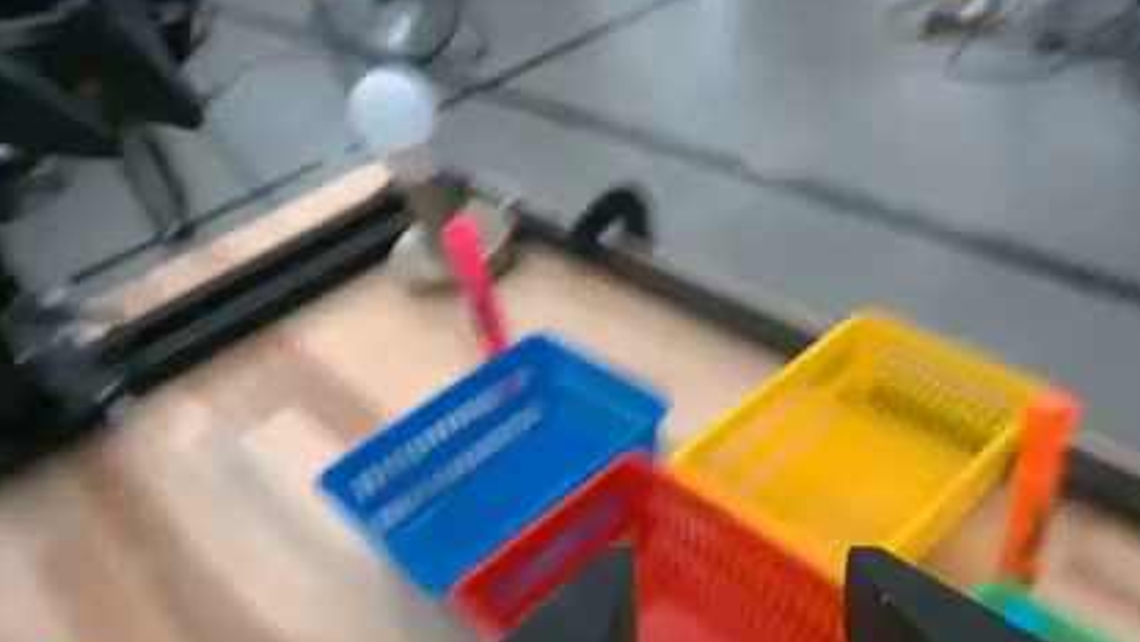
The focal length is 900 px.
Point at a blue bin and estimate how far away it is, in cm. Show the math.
Pixel: (447, 483)
Endpoints: (373, 538), (614, 374)
Span in the image = √((614 - 373)² + (538 - 374)²) = 292 px
Physical span ≈ 15.9 cm
Distance from the camera = focal length · physical span / span in the image = 900 · 15.9 / 292 = 49.0 cm
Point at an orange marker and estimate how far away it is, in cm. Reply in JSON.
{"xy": [1053, 409], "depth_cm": 32.6}
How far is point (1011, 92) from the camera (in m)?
2.698
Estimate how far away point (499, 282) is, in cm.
67.7
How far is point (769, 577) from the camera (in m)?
0.393
